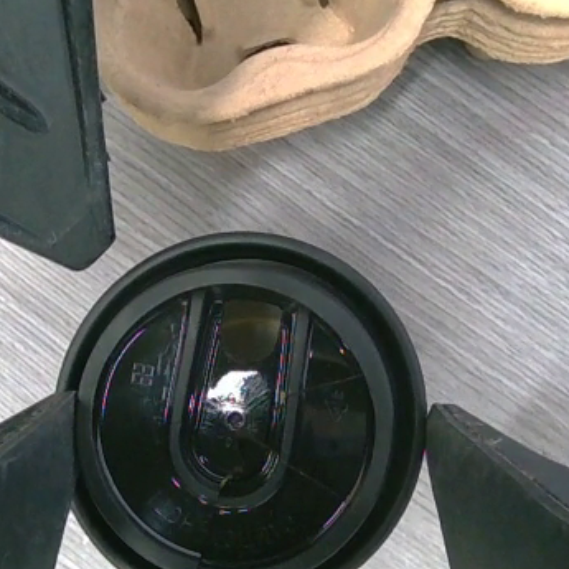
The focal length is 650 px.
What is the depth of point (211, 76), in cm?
22.1
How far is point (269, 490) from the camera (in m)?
0.141
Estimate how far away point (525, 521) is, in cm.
9.5
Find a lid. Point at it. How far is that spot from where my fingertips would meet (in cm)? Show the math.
Where the fingertips would meet: at (250, 420), depth ≈ 14.9 cm
Lid: at (244, 375), depth ≈ 14.6 cm
Forward = object depth − fingertip depth = 14.6 − 14.9 = -0.3 cm
Right of the fingertips ≈ -0.1 cm
Down from the fingertips ≈ -1.1 cm
Distance = √(forward² + right² + down²) = √((-0.3)² + (-0.1)² + (-1.1)²) = 1.1 cm
